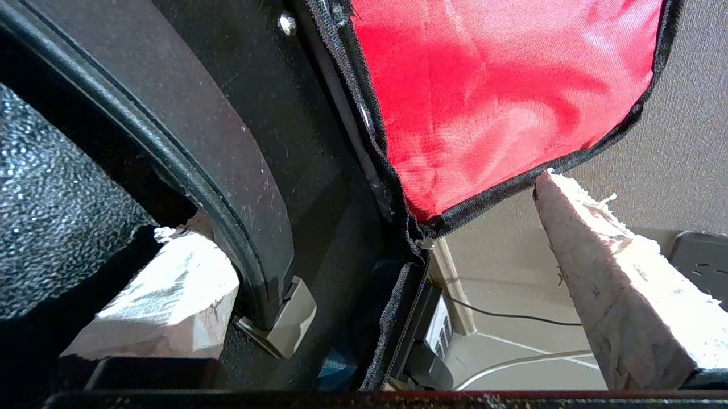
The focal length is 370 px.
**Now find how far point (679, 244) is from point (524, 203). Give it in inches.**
Approx. 5.8 in.

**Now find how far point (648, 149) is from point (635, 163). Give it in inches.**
Approx. 0.7 in.

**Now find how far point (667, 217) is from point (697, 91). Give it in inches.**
Approx. 5.4 in.

